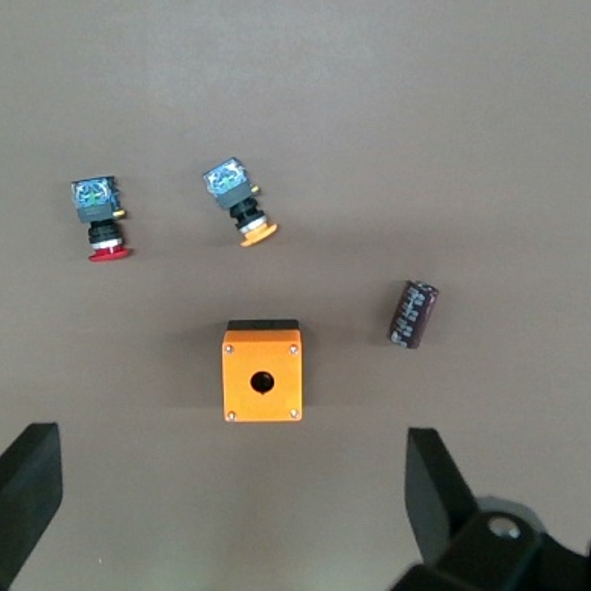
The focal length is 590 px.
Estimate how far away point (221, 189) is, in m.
0.547
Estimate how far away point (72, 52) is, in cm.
54.5
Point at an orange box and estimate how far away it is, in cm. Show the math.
Pixel: (262, 348)
Opposite edges: (261, 320), (261, 421)
Size in pixels = 421 - 320 = 101 px
Real size ≈ 9.5 cm
Depth = focal length * real size / size in pixels = 590 * 9.5 / 101 = 55.5 cm
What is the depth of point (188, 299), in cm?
59.2
